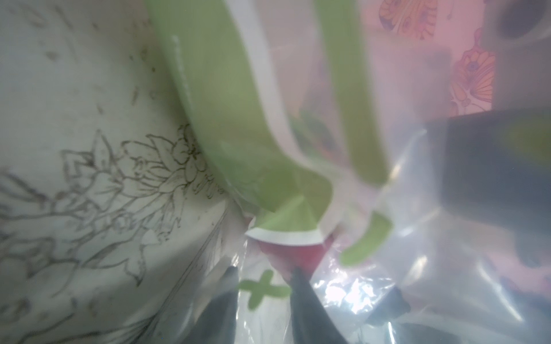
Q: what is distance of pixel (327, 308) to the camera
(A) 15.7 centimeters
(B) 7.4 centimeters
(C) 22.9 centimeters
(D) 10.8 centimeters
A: A
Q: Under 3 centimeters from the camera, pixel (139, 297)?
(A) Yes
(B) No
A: B
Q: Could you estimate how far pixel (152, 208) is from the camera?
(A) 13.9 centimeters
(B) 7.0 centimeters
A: B
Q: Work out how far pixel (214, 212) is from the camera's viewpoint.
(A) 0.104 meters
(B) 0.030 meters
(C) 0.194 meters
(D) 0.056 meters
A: A
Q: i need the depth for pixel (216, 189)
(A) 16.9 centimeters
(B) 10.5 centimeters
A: B
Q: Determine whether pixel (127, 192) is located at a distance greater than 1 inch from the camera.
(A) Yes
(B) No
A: A
